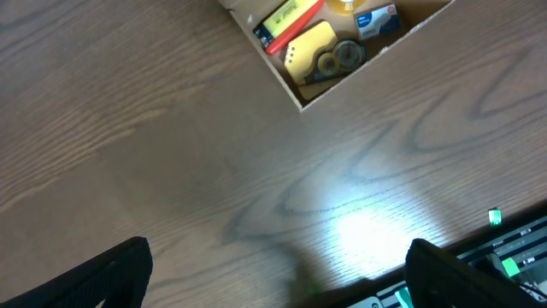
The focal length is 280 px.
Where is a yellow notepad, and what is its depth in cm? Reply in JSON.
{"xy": [318, 39], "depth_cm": 37.3}
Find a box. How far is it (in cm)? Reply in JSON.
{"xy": [302, 94], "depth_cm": 38.9}
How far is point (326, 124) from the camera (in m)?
0.399
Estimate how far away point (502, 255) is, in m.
0.377
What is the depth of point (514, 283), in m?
0.381
